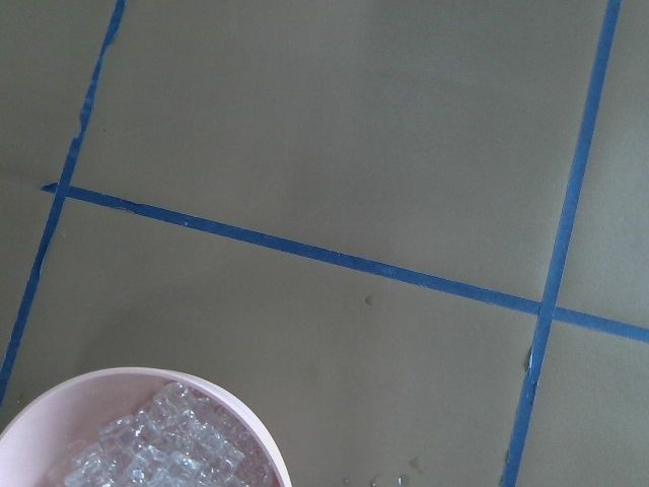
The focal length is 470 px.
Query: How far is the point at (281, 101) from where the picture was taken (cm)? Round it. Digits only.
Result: 39
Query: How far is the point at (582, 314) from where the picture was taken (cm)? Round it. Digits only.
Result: 35
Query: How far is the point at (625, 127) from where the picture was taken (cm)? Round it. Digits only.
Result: 36
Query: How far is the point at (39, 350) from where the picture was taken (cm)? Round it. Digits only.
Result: 38
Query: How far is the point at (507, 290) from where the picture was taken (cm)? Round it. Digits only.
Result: 36
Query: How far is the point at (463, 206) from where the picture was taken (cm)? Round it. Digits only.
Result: 36
